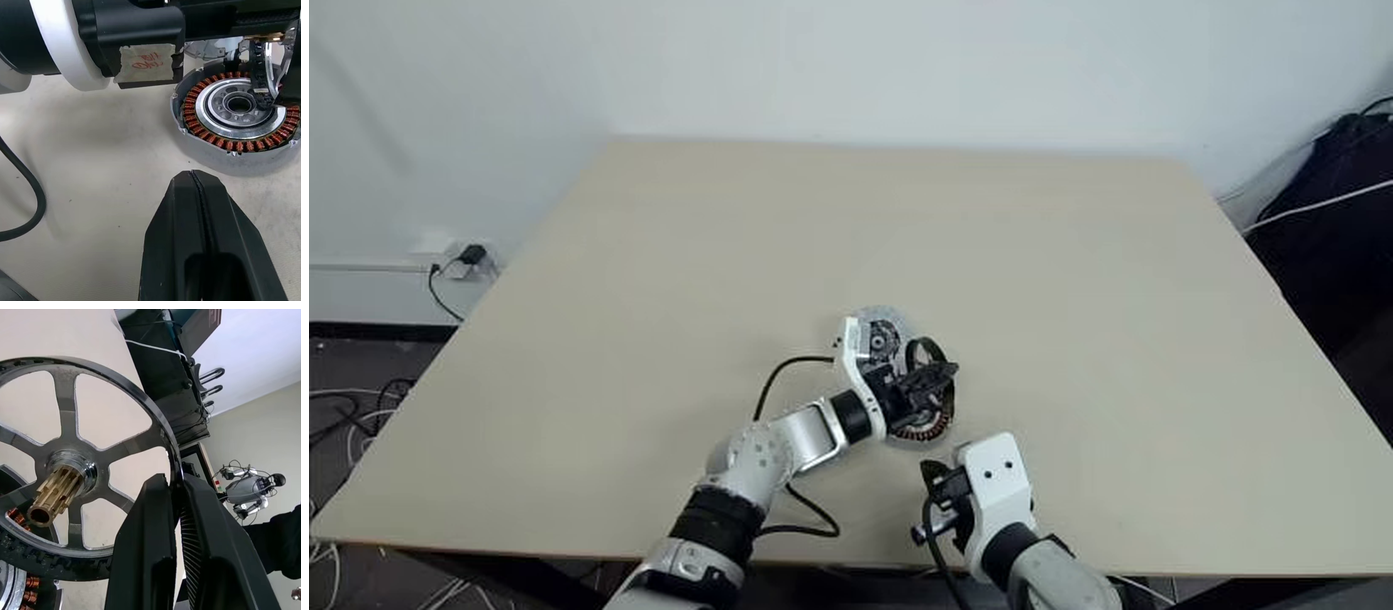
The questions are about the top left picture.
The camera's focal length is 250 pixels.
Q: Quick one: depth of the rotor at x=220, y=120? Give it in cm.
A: ~16.0 cm
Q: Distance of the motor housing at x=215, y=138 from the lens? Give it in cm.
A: ~15.7 cm
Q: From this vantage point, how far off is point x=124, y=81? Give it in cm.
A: ~10.5 cm
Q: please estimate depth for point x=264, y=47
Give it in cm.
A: ~14.3 cm
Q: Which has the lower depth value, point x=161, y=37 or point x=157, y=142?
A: point x=161, y=37
